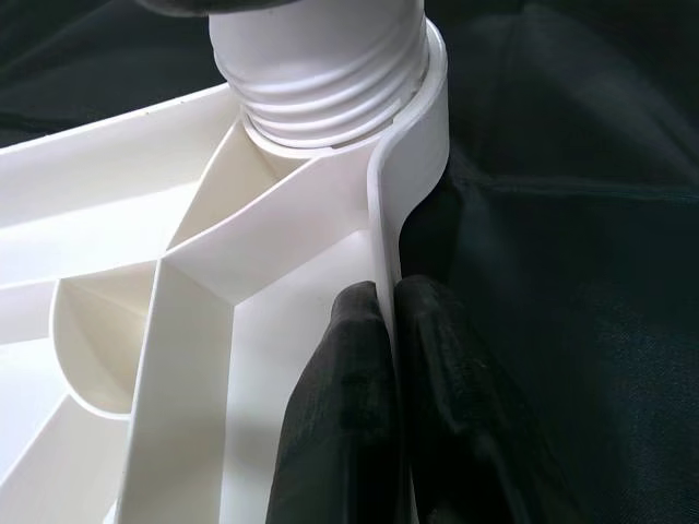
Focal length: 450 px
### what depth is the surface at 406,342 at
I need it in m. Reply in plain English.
The z-distance from the camera to the surface at 406,342 is 0.074 m.

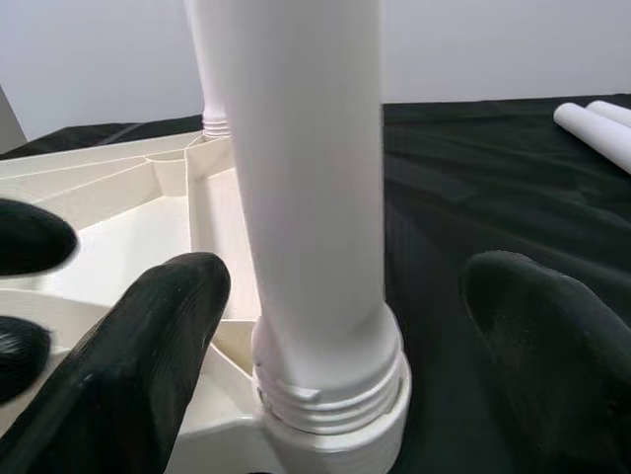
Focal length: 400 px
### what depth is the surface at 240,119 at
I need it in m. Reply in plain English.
The z-distance from the camera to the surface at 240,119 is 0.085 m.

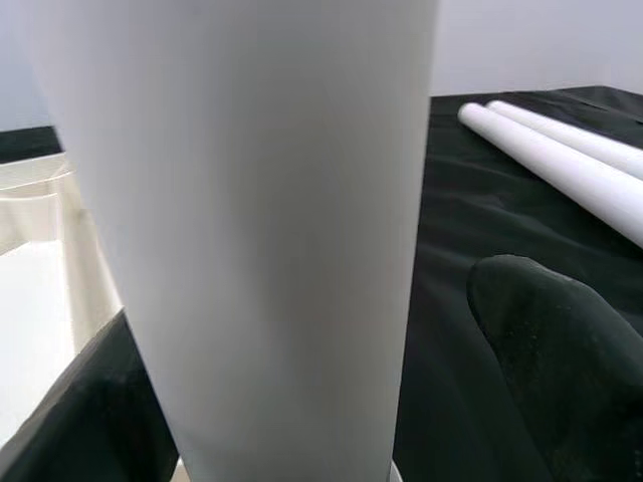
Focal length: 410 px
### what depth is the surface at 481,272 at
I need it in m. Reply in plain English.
The z-distance from the camera to the surface at 481,272 is 0.092 m.

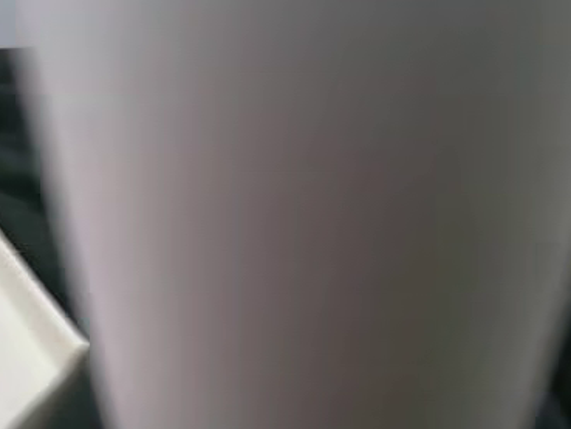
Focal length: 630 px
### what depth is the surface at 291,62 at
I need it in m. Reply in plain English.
The z-distance from the camera to the surface at 291,62 is 0.050 m.

